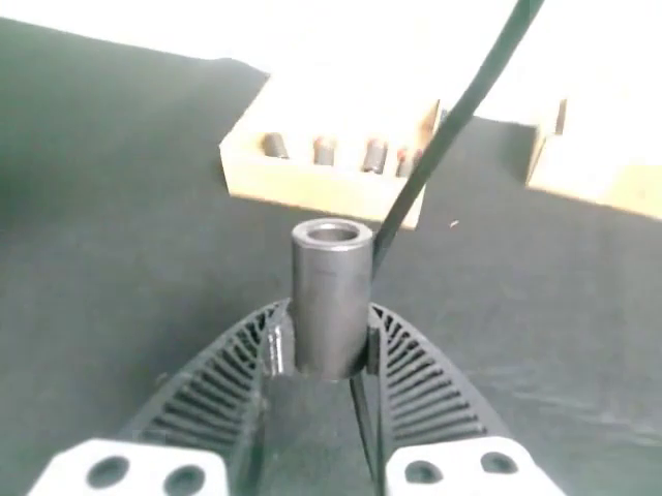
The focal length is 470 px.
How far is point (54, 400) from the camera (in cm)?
26.4
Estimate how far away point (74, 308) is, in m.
0.313
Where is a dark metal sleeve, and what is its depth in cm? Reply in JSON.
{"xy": [332, 248], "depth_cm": 11.1}
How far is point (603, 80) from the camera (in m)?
0.407
